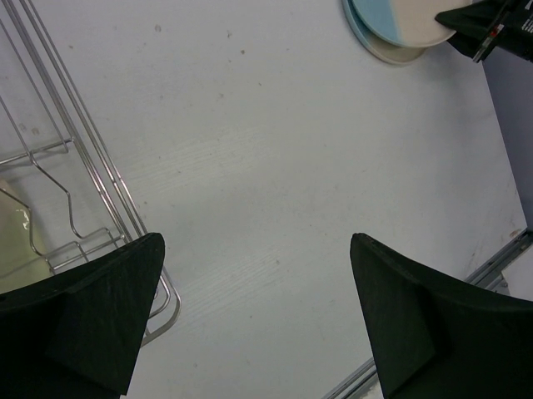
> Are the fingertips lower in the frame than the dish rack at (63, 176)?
Yes.
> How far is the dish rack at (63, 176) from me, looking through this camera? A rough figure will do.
330 mm.
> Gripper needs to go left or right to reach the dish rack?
Left.
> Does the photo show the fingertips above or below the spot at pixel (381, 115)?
Below.
